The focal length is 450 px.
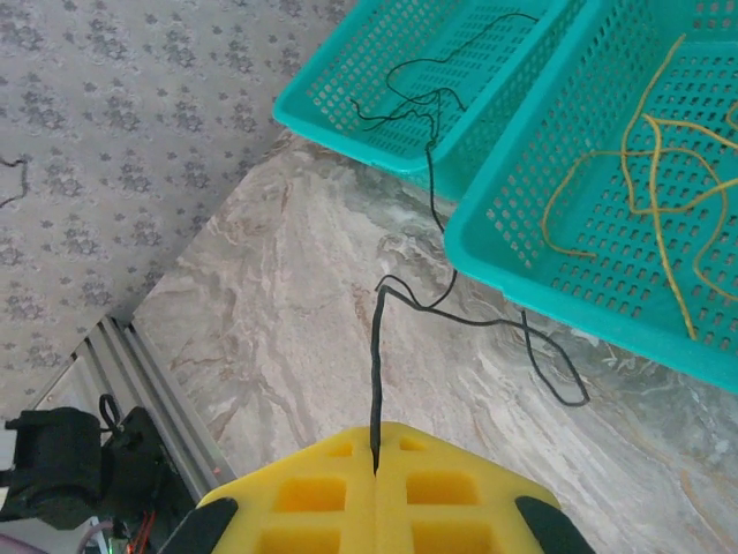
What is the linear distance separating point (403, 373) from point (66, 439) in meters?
0.292

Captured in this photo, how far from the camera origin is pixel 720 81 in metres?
0.374

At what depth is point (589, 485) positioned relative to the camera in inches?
11.59

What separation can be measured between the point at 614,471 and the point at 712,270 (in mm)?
155

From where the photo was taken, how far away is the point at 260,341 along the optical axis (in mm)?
500

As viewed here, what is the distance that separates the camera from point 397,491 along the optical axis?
0.066 m

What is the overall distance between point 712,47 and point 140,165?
2.198 feet

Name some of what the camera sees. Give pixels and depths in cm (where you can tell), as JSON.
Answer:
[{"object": "black strand", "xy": [375, 346]}, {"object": "table", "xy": [300, 300], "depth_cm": 49.9}]

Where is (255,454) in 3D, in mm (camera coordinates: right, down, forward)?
(-111, 171, 434)

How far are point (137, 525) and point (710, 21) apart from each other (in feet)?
2.323

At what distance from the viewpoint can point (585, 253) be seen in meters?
0.359

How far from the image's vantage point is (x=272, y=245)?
568mm

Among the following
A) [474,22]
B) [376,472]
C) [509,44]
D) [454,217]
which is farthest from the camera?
[474,22]

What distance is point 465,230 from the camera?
30.9cm

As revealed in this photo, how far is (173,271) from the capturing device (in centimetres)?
64.9

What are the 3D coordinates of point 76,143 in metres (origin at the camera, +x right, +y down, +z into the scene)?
(-0.376, -0.171, 0.570)

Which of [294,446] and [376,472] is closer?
[376,472]

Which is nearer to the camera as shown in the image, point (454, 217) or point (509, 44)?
point (454, 217)
